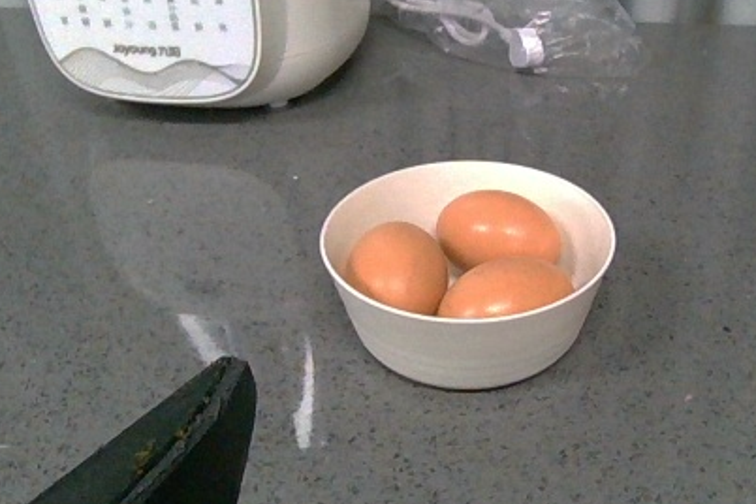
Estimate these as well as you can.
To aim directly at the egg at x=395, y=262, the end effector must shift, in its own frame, down.
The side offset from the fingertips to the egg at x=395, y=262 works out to 4 cm to the left.
